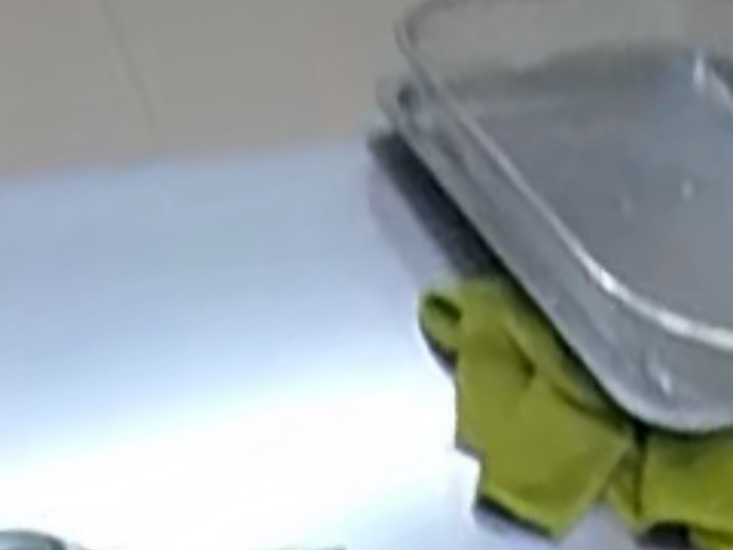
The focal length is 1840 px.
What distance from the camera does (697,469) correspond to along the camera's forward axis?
86.9cm

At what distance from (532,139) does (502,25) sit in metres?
0.08

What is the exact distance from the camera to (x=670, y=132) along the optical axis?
42.60 inches

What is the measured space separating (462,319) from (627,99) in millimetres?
231

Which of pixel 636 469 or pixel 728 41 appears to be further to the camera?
pixel 728 41

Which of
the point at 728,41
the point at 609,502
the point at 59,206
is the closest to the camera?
the point at 609,502

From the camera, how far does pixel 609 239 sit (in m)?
1.05

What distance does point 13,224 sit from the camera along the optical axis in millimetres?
1004

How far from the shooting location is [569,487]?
0.87 meters

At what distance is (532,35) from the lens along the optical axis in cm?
110.2

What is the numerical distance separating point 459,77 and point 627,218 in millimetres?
129

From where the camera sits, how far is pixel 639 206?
1.06 metres

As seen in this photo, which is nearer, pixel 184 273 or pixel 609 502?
pixel 609 502

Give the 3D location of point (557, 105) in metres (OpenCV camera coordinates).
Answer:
(0.112, -0.100, 1.085)

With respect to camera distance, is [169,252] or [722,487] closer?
[722,487]

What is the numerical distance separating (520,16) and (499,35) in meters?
0.02

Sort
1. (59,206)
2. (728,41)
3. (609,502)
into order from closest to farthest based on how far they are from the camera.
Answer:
(609,502) → (59,206) → (728,41)

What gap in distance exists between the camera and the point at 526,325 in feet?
3.05

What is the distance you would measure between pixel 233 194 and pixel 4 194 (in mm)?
127

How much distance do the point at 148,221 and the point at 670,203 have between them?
0.30 metres

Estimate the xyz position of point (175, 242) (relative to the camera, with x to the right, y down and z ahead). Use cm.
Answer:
(-10.7, -1.8, 103.0)

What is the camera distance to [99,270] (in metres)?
1.03

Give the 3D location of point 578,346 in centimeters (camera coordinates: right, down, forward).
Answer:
(10.4, 3.5, 91.2)
